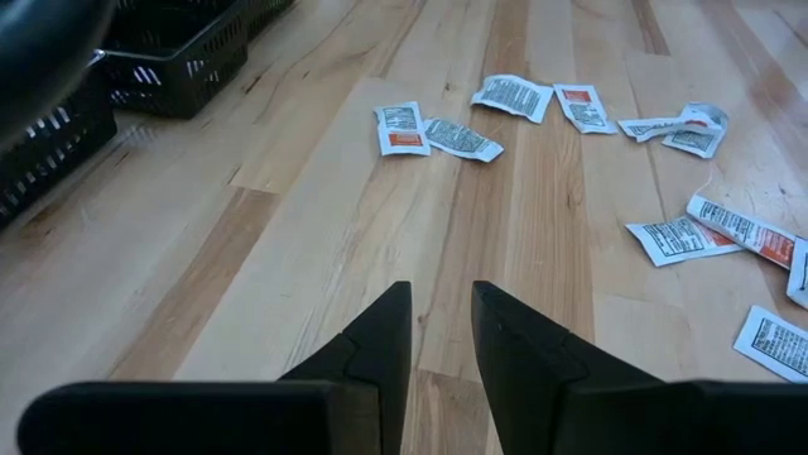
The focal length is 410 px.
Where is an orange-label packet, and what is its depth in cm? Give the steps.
Position in the image: (402, 134)
Edge pixels: (379, 135), (423, 127)
Apparent size = sqrt((423 - 379)^2 + (135 - 127)^2) = 45 px
True size ≈ 3.2 cm
Depth = focal length * true size / apparent size = 410 * 3.2 / 45 = 29.2 cm
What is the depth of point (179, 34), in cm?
36.3
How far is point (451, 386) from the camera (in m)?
0.173
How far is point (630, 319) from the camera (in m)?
0.194
